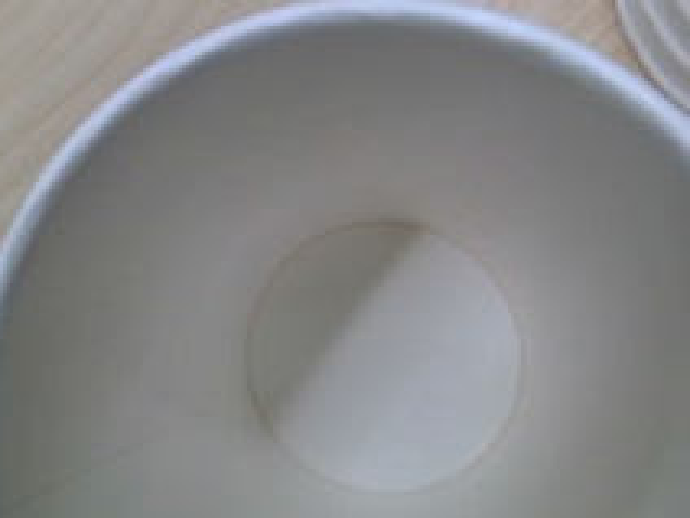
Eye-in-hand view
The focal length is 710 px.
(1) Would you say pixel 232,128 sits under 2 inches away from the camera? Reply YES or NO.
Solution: NO.
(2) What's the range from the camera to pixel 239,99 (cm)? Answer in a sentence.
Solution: From where the picture was taken, pixel 239,99 is about 7.4 centimeters away.
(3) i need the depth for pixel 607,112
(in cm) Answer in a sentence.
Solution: The z-distance from the camera to pixel 607,112 is 6.6 centimeters.
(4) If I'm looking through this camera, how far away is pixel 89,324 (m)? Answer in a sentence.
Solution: Pixel 89,324 has a depth from the camera of 0.081 meters.
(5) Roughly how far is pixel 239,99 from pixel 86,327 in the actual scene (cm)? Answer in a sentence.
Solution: Between pixel 239,99 and pixel 86,327, the distance is 3.2 centimeters.
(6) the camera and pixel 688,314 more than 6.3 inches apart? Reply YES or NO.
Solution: NO.
